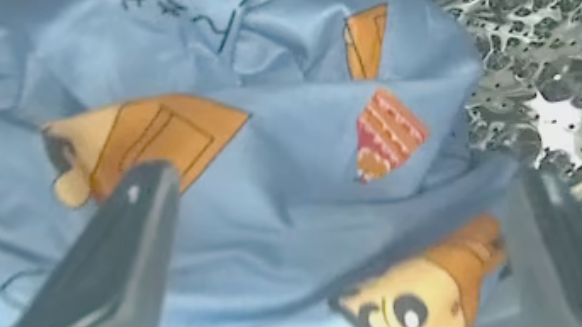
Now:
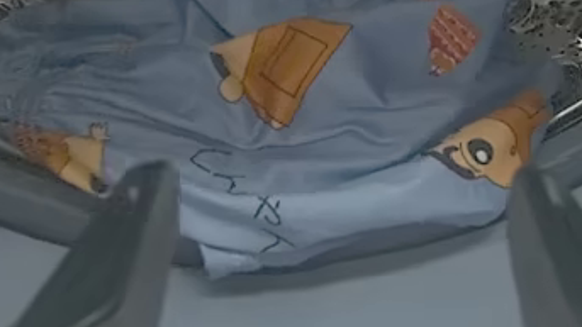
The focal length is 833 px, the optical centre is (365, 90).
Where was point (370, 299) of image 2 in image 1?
out of view
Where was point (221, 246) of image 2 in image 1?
out of view
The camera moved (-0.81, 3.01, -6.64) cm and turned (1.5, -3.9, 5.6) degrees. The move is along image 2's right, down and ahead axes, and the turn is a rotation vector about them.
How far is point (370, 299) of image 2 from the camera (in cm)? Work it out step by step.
Match in image 1: out of view, so can't triangulate
Estimated depth ≈ 24.5 cm
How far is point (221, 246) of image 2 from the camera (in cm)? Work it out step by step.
Match in image 1: out of view, so can't triangulate
Estimated depth ≈ 24.1 cm
